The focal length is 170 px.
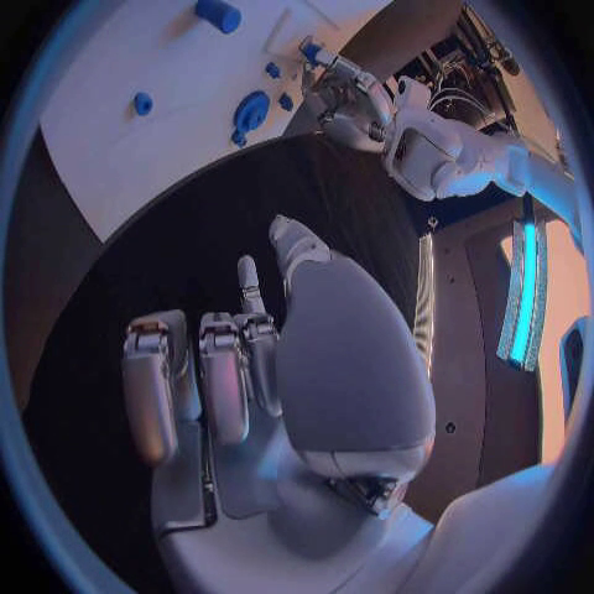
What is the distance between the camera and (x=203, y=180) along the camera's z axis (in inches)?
9.24

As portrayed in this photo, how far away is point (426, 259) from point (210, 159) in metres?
2.544

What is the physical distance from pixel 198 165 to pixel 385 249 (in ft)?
4.659

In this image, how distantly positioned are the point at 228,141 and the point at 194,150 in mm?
64

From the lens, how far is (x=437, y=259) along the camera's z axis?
170.7cm

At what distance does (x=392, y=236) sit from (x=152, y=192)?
1.748 metres

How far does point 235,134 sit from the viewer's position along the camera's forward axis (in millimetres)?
203

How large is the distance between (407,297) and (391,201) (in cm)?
92.1

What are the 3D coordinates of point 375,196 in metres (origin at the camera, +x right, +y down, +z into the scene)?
(0.782, -0.766, 1.358)

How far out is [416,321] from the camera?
1.423 metres

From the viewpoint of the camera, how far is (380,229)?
4.177 feet

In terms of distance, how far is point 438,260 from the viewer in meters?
1.683

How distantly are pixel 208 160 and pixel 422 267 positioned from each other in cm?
241.7

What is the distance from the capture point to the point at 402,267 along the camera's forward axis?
4.739 ft

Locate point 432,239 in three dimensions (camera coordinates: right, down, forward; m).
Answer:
(2.131, -0.703, 1.961)

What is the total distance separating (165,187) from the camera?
17.3 cm

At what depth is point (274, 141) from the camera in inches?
12.72

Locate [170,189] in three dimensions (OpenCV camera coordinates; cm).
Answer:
(-18.0, -12.6, 18.5)
